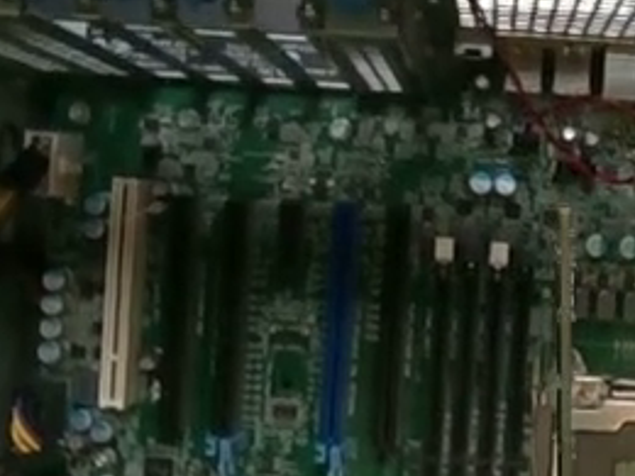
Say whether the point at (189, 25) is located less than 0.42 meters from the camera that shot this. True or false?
true
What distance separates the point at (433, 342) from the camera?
~0.37 meters
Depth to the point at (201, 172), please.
~0.39 meters
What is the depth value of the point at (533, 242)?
~0.36 meters
